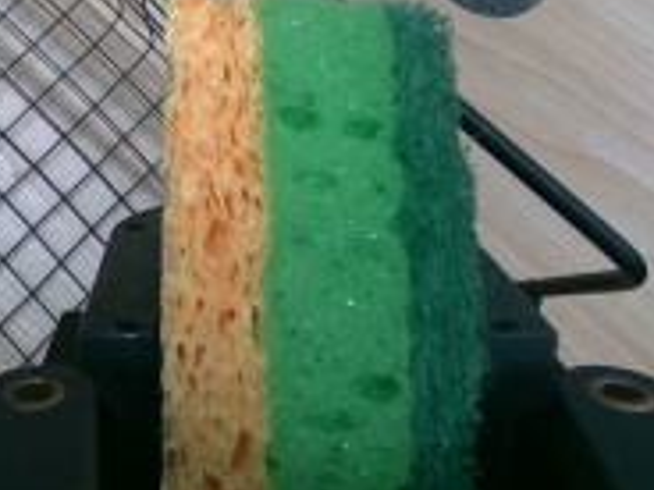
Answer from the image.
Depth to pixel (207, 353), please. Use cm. 6.6 cm.
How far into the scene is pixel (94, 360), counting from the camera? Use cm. 7.5 cm.
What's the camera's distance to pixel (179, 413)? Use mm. 66 mm.
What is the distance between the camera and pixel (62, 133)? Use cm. 21.9 cm.
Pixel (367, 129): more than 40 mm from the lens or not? Yes.
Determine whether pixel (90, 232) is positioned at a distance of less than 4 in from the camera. No.
